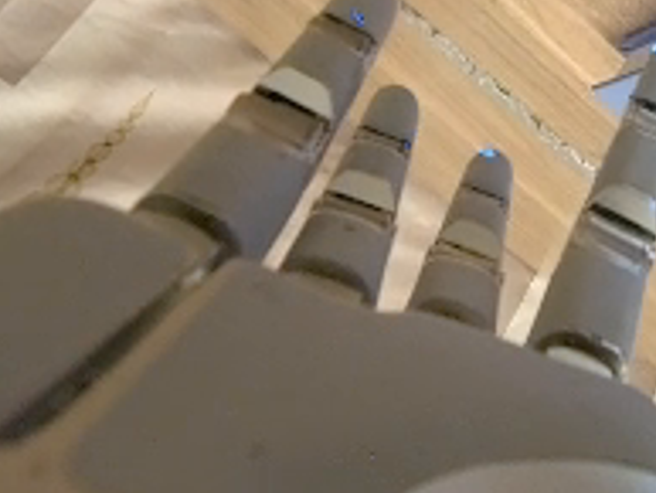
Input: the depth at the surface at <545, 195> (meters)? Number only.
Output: 0.439
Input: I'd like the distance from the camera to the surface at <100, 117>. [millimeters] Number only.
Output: 562
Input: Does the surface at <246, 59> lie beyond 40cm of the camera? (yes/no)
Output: yes
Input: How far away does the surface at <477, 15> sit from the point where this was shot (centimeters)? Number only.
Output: 29.2
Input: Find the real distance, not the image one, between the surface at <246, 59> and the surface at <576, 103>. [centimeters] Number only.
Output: 32.4
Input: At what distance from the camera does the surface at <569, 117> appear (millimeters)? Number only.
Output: 318
